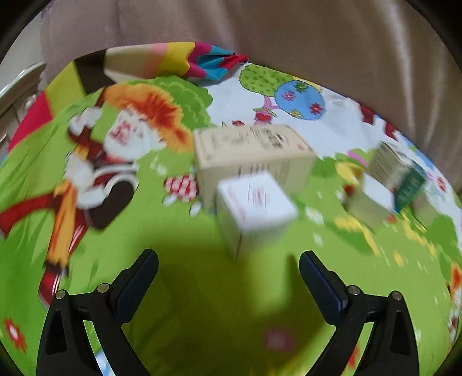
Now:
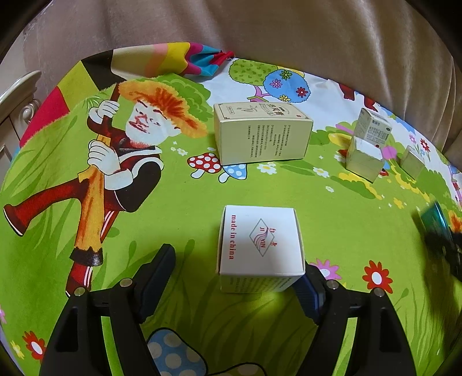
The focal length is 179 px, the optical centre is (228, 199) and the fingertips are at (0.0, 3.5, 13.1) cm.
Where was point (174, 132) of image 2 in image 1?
[158, 145]
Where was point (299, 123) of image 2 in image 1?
[297, 160]
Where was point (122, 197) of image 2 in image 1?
[93, 215]
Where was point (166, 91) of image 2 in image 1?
[158, 97]
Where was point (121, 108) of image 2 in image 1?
[104, 116]
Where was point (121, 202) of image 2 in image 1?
[90, 220]
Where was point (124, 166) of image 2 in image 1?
[97, 181]
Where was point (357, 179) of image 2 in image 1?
[356, 227]
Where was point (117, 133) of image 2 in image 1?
[96, 144]
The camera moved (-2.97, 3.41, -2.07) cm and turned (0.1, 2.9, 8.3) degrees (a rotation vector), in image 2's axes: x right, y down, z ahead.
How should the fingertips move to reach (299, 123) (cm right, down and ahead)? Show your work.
In image 1: (297, 160)
Lens distortion: too large to triangulate
Depth ≈ 15.3 cm
Right of the camera ≈ 7.0 cm
Down from the camera ≈ -7.4 cm
From the fingertips = (right, down, depth) - fingertips = (7.0, -7.4, 15.3) - (0.0, 3.5, 13.1) = (7.0, -10.9, 2.2) cm
Between the fingers? no
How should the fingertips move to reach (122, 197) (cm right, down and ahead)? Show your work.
In image 1: (93, 215)
Lens distortion: too large to triangulate
Depth ≈ 13.9 cm
Right of the camera ≈ -9.3 cm
Down from the camera ≈ -0.2 cm
From the fingertips = (right, down, depth) - fingertips = (-9.3, -0.2, 13.9) - (0.0, 3.5, 13.1) = (-9.3, -3.7, 0.8) cm
Between the fingers? no
